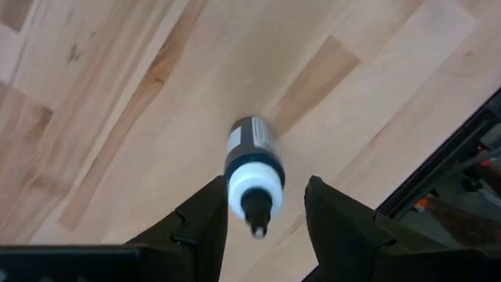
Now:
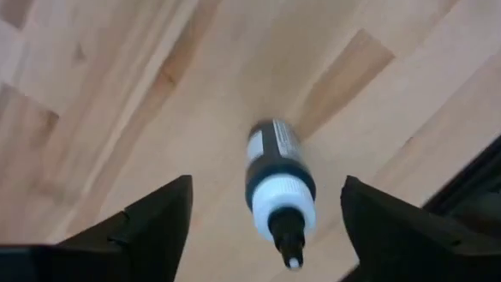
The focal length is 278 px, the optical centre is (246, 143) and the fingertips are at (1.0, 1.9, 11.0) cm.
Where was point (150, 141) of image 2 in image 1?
[139, 135]
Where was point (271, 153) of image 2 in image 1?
[247, 144]
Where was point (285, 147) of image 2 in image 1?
[260, 140]
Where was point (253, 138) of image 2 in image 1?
[233, 132]
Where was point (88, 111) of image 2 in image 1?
[81, 107]
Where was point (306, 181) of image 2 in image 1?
[276, 169]
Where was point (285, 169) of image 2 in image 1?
[259, 158]
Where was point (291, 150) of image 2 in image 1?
[265, 142]
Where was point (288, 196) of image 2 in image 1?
[259, 180]
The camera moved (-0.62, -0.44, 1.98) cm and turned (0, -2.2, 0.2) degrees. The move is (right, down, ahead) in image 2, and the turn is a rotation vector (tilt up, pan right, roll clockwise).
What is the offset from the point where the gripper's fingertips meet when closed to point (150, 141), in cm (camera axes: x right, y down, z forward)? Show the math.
In image 1: (139, 135)
Lens distortion: small
With the camera's turn undone = (139, 135) rotated by (0, 2.2, -0.2) degrees = (151, 135)
Disparity in y = 135 - 141 = -6 px, too small to triangulate
Estimated depth ≈ 21.0 cm
Right of the camera = (x - centre x) × depth / focal length = (150 - 246) × 21.0 / 278 = -7.3 cm
Down from the camera = (y - centre y) × depth / focal length = (141 - 143) × 21.0 / 278 = -0.2 cm
Offset = (right, down, depth) - fingertips = (-7.3, -0.2, 21.0) - (1.0, 1.9, 11.0) = (-8.3, -2.1, 10.0) cm
Is that point where the fingertips would close? no
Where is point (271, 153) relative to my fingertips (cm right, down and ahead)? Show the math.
In image 1: (247, 144)
Lens distortion: small
With the camera's turn undone = (247, 144) rotated by (0, 2.2, -0.2) degrees = (258, 144)
Disparity in x = 258 - 271 = -13 px
Pixels from centre = 258 - 246 = 12 px
Depth = (focal length × move right - pixels from centre × move ahead) / disparity = (278 × (-0.62) - 12 × 1.98) / (-13) = (-172.36 - 23.76) / (-13) = -196.12 / (-13) = 15.1 cm
Right of the camera = (x - centre x) × depth / focal length = (271 - 246) × 15.1 / 278 = 1.4 cm
Down from the camera = (y - centre y) × depth / focal length = (153 - 143) × 15.1 / 278 = 0.5 cm
Offset = (right, down, depth) - fingertips = (1.4, 0.5, 15.1) - (1.0, 1.9, 11.0) = (0.4, -1.4, 4.1) cm
Is that point where the fingertips would close? no
